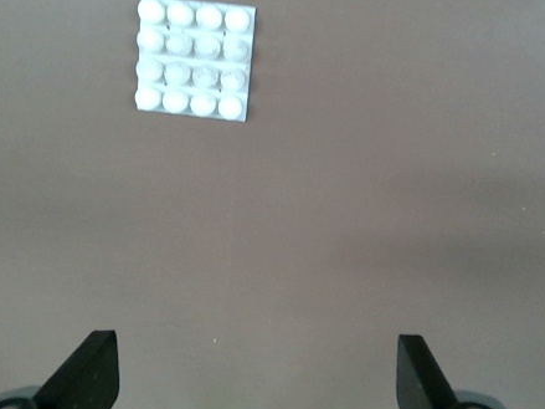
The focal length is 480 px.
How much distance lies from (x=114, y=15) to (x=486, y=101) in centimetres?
43.2

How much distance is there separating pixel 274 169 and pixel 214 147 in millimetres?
77

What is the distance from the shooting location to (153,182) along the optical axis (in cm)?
59.0

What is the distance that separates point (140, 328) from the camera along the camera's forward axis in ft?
2.149

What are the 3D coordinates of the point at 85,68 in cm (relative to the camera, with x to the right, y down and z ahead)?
(-21.7, -15.7, 55.4)

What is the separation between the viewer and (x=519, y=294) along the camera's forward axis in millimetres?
597

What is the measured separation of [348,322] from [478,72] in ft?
1.133

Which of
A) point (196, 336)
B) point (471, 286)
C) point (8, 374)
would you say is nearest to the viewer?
point (471, 286)

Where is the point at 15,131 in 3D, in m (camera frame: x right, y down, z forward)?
(-0.309, -0.089, 0.584)

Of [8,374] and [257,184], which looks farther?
[8,374]

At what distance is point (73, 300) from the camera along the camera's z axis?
64.9 centimetres

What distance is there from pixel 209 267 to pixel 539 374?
0.455 meters

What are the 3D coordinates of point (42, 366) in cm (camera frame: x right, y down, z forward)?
(-31.4, 22.0, 68.5)

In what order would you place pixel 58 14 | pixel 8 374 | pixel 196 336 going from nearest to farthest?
pixel 58 14, pixel 196 336, pixel 8 374

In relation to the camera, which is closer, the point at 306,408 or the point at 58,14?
the point at 58,14

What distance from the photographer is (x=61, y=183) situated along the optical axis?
0.600 meters

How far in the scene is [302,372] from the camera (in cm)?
65.6

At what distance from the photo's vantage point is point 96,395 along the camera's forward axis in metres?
0.147

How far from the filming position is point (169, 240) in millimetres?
613

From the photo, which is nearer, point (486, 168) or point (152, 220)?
point (486, 168)

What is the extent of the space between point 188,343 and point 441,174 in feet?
1.288

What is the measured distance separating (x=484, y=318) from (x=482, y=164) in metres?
0.203

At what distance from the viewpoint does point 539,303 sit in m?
0.599
